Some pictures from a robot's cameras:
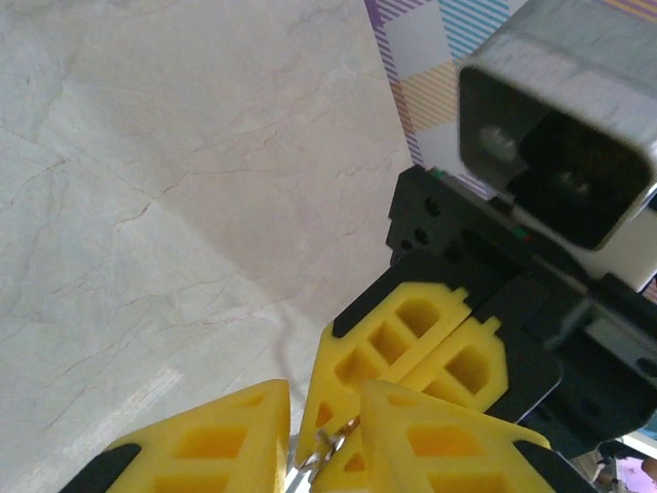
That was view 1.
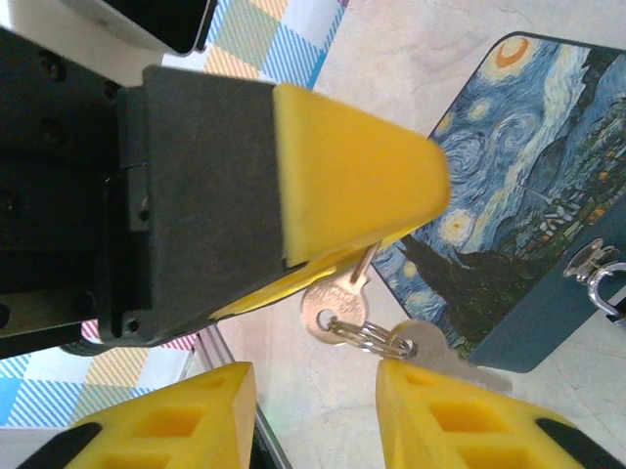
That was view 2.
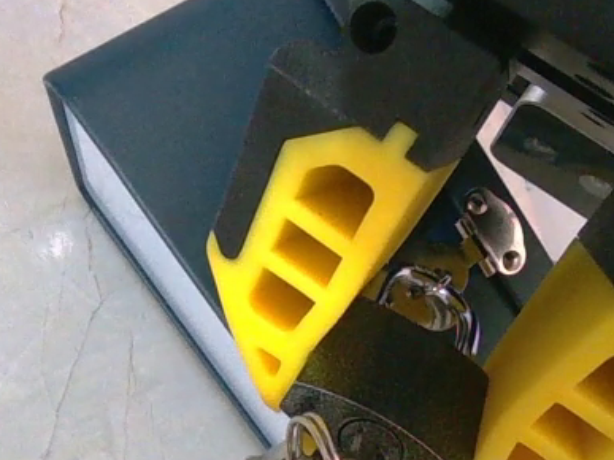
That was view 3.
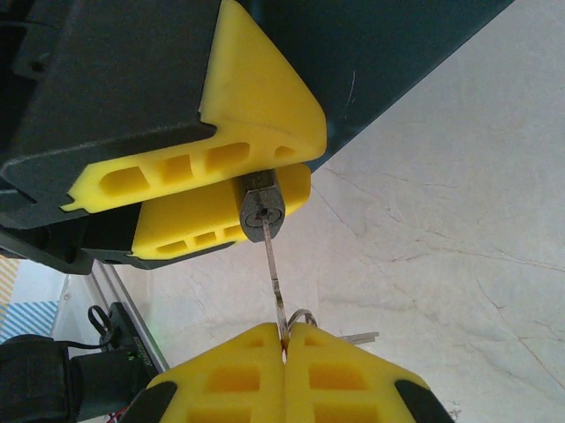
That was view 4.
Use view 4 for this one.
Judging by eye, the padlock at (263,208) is 0.094 m from the camera.
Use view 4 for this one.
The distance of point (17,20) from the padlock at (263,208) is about 0.070 m.
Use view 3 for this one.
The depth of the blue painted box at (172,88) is 0.140 m.
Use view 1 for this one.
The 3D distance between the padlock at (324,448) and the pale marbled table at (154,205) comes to 0.220 m.
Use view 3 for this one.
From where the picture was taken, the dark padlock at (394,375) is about 0.100 m away.
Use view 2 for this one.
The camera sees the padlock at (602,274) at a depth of 0.186 m.
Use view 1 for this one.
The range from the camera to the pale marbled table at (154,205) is 0.273 m.
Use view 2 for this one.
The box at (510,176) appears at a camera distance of 0.209 m.
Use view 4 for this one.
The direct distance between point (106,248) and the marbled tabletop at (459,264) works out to 0.162 m.
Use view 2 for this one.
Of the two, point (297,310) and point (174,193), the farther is point (297,310).
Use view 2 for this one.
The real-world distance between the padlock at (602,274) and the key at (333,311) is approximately 0.164 m.
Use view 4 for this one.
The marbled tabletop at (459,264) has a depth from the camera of 0.176 m.
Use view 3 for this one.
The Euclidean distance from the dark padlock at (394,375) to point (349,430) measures 0.011 m.
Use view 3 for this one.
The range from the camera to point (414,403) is 0.097 m.
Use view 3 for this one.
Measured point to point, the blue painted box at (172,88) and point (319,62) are 0.068 m apart.
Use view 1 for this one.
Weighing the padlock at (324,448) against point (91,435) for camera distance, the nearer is the padlock at (324,448).
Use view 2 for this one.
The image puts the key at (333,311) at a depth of 0.096 m.
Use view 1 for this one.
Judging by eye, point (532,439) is 0.063 m from the camera.
